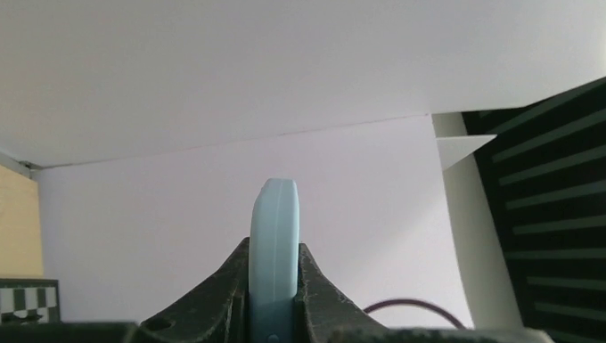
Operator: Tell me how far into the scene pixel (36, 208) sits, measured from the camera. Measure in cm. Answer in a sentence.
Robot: The depth of pixel (36, 208) is 75.3 centimeters.
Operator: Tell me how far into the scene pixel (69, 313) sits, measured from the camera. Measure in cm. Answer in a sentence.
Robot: The depth of pixel (69, 313) is 74.4 centimeters.
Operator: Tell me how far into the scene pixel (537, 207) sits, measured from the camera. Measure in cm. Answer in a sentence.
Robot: The depth of pixel (537, 207) is 215.7 centimeters.
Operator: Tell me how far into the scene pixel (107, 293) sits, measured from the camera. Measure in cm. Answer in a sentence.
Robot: The depth of pixel (107, 293) is 76.8 centimeters.
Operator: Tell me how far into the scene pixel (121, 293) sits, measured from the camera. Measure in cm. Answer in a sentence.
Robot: The depth of pixel (121, 293) is 77.3 centimeters.
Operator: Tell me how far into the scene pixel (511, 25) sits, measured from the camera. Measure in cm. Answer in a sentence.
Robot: The depth of pixel (511, 25) is 61.5 centimeters.
